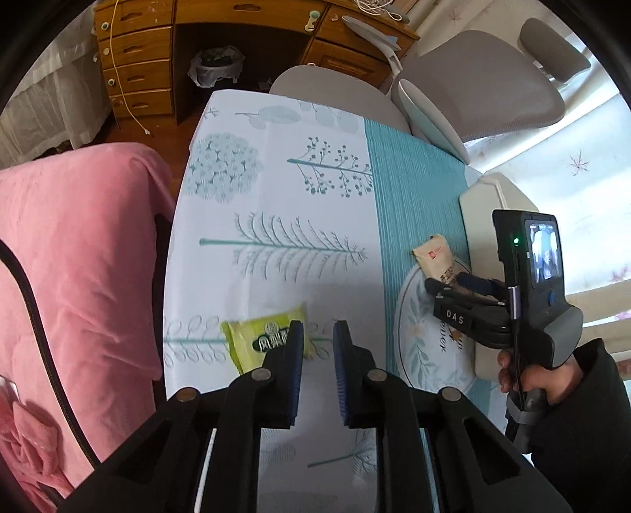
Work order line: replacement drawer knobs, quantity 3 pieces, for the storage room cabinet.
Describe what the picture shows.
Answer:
A black gripper reaches over a table with a plant-patterned cloth holding a green packet, while a hand on the right holds another gripper device near a small beige packet, with chairs, a wooden desk and pink fabric around.
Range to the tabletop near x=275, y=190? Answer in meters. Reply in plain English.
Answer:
The estimated depth of the tabletop near x=275, y=190 from the camera is 0.230 meters.
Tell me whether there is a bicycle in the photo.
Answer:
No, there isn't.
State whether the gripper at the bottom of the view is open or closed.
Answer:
The gripper is open.
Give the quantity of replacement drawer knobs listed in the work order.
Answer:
The work order lists 3 pieces.
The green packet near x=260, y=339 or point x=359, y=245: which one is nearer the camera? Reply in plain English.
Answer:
In the depth comparison of the green packet near x=260, y=339 and point x=359, y=245, the closer one is the green packet near x=260, y=339.
